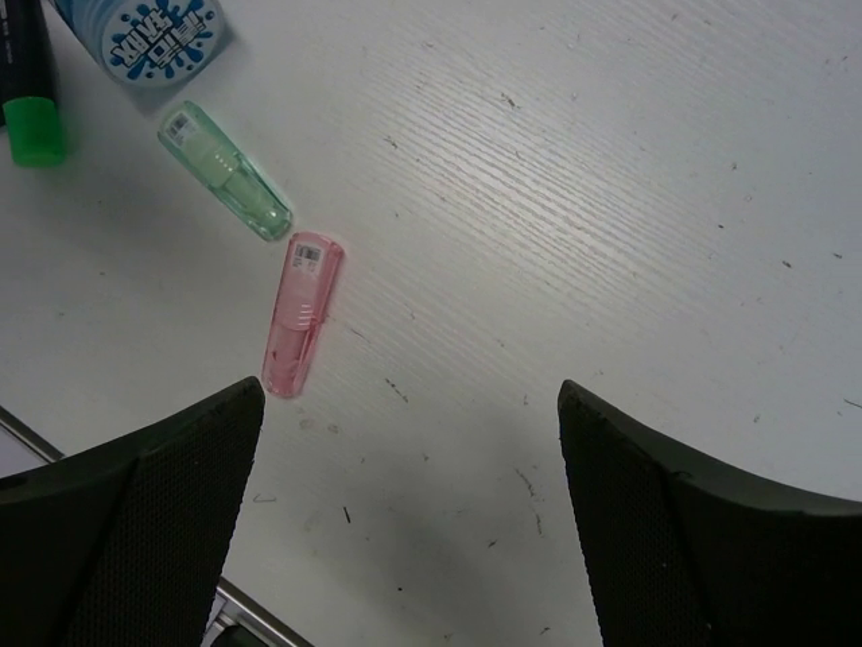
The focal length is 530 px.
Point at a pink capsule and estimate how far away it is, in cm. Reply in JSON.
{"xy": [302, 316], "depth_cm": 26.4}
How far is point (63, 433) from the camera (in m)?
0.30
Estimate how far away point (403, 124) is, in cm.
26.5
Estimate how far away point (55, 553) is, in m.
0.07
